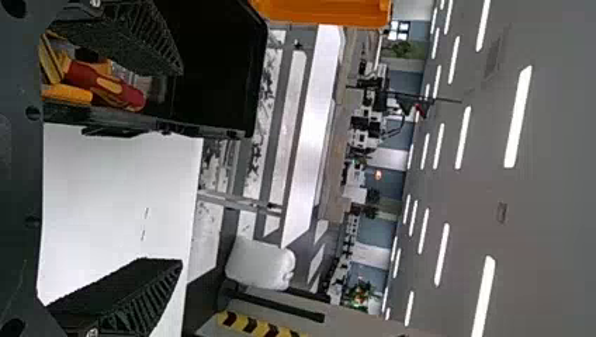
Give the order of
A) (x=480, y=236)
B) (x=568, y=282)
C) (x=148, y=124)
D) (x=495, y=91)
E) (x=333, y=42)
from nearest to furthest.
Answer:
(x=148, y=124), (x=333, y=42), (x=568, y=282), (x=480, y=236), (x=495, y=91)

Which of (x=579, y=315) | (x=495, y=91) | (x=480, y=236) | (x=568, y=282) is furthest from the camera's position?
(x=495, y=91)

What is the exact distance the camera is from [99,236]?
0.41 m

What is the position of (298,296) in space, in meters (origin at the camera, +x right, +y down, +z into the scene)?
(0.005, 1.235, 2.882)

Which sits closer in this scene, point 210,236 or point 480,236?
point 210,236

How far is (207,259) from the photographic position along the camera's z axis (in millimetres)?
2256

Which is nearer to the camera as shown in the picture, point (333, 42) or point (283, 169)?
point (333, 42)

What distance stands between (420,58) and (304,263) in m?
9.16

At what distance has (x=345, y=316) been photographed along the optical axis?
2.81m

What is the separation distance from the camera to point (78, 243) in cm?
37.6

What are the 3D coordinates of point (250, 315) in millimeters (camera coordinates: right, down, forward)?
(-410, 1292, 2639)

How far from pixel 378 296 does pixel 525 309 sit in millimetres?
9960

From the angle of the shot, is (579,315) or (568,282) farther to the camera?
(568,282)

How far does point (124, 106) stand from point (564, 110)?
3773 mm

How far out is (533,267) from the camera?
9.509 feet

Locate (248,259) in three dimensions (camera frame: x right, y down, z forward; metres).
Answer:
(-0.416, 0.767, 2.533)

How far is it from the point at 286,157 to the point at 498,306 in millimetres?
2989

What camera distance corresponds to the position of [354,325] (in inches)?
107.06

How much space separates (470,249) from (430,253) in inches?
103.03

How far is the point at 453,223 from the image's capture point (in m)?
5.88

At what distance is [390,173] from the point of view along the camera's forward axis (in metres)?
12.21

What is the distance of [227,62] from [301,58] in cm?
339.9

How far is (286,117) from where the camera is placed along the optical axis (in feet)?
11.40
